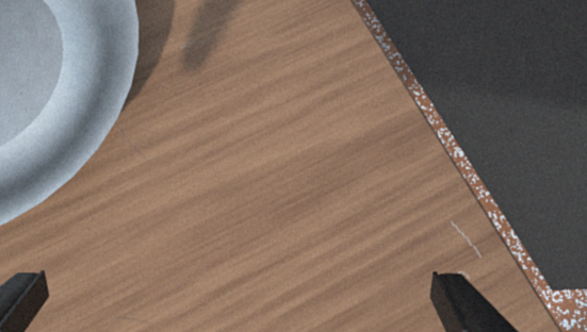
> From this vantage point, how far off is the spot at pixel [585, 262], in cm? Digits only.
75.3
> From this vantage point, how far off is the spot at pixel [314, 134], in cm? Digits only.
19.0
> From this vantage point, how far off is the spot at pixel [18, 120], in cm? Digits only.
18.0
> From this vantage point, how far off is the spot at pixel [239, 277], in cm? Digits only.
17.4
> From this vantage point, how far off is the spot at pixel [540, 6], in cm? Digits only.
60.6
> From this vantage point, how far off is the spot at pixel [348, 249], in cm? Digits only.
17.9
